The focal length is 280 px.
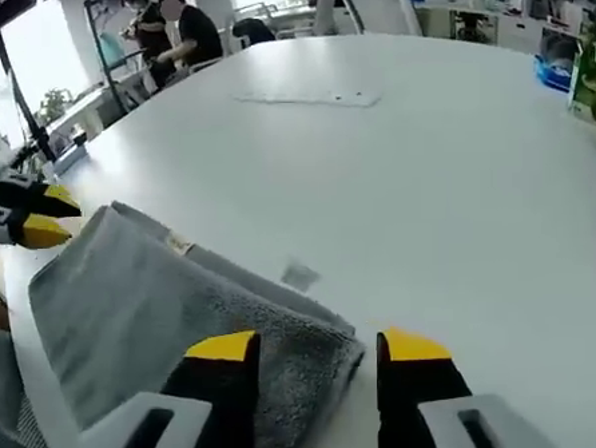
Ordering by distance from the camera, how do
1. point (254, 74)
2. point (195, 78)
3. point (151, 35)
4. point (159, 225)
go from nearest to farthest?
point (159, 225) → point (254, 74) → point (195, 78) → point (151, 35)

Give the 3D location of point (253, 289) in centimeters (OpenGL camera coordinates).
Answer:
(-3.2, -4.7, -19.6)

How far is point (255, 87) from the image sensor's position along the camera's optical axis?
54.0 centimetres

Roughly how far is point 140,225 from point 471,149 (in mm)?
376

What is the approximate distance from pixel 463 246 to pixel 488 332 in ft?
0.233

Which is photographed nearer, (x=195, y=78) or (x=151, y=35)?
(x=195, y=78)

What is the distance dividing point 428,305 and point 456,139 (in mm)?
212

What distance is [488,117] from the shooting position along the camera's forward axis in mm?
302

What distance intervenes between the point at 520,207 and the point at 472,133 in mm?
132

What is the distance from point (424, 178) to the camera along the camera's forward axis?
0.246 metres

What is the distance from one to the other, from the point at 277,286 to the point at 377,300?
6.9 cm

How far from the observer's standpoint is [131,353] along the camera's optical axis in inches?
6.68

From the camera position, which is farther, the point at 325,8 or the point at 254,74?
the point at 325,8

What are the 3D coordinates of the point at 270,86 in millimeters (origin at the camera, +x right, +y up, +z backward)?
(-58, 279, -525)

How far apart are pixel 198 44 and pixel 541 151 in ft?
7.416

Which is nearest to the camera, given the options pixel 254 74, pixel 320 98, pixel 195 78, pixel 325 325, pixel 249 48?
pixel 325 325

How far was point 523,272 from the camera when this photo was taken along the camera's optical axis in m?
0.157

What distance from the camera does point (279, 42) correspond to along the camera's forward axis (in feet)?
3.106

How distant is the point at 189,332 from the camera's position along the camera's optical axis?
0.175 m

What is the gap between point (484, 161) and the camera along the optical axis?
245 mm

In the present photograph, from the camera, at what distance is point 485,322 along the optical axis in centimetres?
14.4

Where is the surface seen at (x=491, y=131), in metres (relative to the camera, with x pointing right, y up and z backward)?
(0.240, 0.112, -0.278)

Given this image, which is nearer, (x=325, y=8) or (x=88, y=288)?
(x=88, y=288)
